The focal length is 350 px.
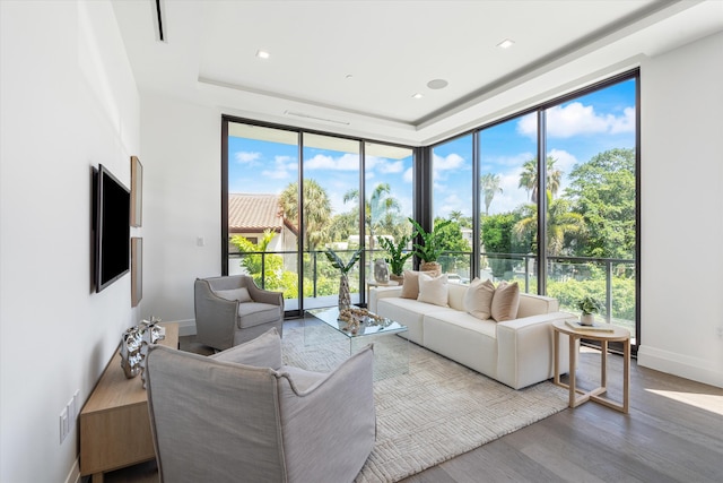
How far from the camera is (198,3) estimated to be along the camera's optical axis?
98.1 inches

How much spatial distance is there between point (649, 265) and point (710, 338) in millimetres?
732

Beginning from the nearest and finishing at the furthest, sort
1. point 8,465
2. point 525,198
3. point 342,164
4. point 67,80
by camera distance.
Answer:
1. point 8,465
2. point 67,80
3. point 525,198
4. point 342,164

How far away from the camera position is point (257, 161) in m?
5.02

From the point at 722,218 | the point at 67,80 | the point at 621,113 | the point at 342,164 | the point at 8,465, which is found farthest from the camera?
the point at 342,164

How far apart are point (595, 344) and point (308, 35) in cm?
434

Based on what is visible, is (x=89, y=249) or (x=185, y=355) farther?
(x=89, y=249)

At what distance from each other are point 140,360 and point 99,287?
20.3 inches

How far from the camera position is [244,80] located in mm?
4109

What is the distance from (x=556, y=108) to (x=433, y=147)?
7.70 feet

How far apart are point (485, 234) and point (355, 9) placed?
3.59 meters

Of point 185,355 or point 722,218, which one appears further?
point 722,218

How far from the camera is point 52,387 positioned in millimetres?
1454

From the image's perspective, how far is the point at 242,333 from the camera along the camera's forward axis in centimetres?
353

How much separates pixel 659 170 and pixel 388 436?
3.37 metres

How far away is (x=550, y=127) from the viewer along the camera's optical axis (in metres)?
4.34

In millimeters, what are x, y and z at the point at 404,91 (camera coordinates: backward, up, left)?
(-4461, 1914, -554)

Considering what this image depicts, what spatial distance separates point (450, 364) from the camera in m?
3.36

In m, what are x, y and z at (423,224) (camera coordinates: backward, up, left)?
(-6.43, 0.31, -1.13)

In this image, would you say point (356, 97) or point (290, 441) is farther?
point (356, 97)

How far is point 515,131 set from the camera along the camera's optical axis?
4812 mm

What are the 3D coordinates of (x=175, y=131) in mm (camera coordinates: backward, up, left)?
(-4336, 1357, 2301)

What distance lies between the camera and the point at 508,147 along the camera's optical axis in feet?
16.1
